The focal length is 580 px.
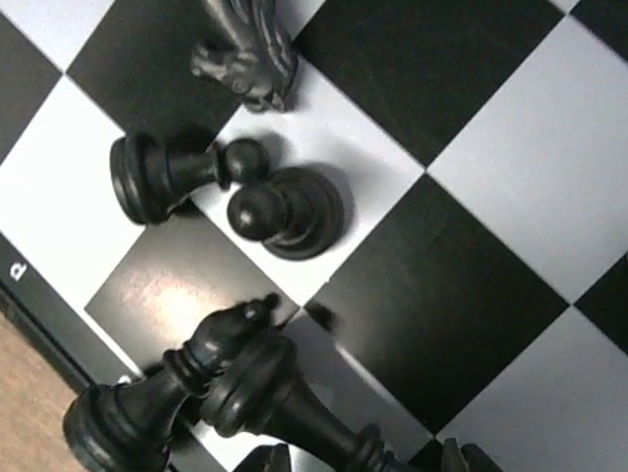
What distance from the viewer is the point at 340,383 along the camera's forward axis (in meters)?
0.099

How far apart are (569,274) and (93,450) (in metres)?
0.083

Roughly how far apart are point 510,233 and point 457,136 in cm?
1.8

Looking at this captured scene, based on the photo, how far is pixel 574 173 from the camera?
0.286 feet

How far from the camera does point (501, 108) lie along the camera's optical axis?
0.090 metres

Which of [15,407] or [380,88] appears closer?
[380,88]

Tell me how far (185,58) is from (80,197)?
3.3 cm

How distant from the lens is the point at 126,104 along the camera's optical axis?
110 millimetres

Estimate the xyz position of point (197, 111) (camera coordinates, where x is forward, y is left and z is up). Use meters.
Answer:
(0.105, 0.021, 0.022)

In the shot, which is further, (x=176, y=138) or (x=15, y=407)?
(x=15, y=407)

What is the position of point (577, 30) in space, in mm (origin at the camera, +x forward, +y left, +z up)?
(87, -40, 31)

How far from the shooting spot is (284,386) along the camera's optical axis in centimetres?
9.0

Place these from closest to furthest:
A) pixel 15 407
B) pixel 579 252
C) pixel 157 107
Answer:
1. pixel 579 252
2. pixel 157 107
3. pixel 15 407

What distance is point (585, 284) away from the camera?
8.7 centimetres

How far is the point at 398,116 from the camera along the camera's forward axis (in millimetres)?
95

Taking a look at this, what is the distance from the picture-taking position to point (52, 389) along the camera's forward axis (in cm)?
13.7

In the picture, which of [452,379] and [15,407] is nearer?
[452,379]

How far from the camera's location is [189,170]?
9.6cm

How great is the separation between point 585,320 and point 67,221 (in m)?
0.095

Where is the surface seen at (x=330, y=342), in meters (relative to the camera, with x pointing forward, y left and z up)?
(0.099, -0.003, -0.018)

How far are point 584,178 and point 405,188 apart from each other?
0.028 metres

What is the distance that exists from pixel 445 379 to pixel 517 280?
0.020 m

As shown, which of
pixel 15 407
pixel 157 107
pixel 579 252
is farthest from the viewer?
pixel 15 407
